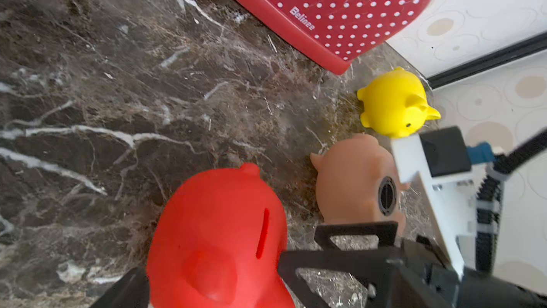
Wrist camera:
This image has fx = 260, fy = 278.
- Suppose the red piggy bank at (x=219, y=243) and the yellow piggy bank at (x=396, y=112) trade spots. Would the red piggy bank at (x=219, y=243) then be the one farther left in the image?
- no
- Someone says the yellow piggy bank at (x=396, y=112) is nearer to the camera than the red piggy bank at (x=219, y=243). Are they right?
- no
- If the picture were mirrored top-to-bottom, would the peach piggy bank at (x=358, y=185) then sit nearer the top edge than the yellow piggy bank at (x=396, y=112)?
- yes
- Which side edge of the image does the yellow piggy bank at (x=396, y=112) manage to be nearer to than the red piggy bank at (x=219, y=243), left or right?
- right
